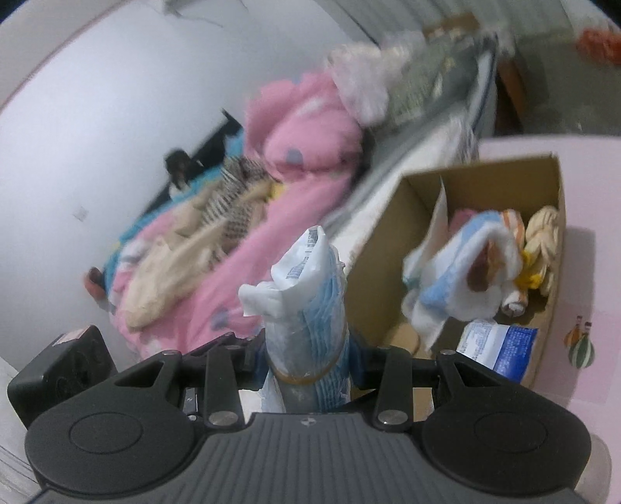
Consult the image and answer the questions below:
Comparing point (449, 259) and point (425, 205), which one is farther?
point (425, 205)

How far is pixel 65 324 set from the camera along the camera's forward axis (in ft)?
5.29

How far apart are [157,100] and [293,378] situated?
2511mm

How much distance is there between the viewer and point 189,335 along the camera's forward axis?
1.787 ft

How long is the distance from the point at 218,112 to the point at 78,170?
4.068 feet

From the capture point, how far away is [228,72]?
2.09m

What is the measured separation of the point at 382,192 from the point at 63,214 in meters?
2.26

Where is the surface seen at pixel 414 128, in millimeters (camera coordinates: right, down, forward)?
(209, -273, 505)

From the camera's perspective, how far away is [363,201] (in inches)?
19.01

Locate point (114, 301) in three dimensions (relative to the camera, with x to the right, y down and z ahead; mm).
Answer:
(-819, 151, 1015)

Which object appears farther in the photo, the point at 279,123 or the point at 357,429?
the point at 279,123

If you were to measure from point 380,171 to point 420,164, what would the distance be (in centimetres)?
7.5

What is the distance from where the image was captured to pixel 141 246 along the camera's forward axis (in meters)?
1.05

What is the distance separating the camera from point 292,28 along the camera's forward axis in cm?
221.3

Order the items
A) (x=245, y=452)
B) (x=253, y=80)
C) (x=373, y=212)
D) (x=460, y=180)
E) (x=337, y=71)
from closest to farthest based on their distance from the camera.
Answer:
(x=245, y=452), (x=460, y=180), (x=373, y=212), (x=337, y=71), (x=253, y=80)

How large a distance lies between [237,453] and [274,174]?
70.7cm

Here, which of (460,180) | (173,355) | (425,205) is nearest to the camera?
(173,355)

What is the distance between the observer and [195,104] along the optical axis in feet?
6.56

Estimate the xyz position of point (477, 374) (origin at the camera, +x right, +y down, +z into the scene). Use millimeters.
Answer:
(50, 32, 71)

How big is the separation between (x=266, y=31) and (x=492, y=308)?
311.1 cm

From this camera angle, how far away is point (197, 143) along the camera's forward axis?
2.06 m

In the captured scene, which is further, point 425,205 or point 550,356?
point 425,205

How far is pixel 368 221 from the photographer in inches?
16.72
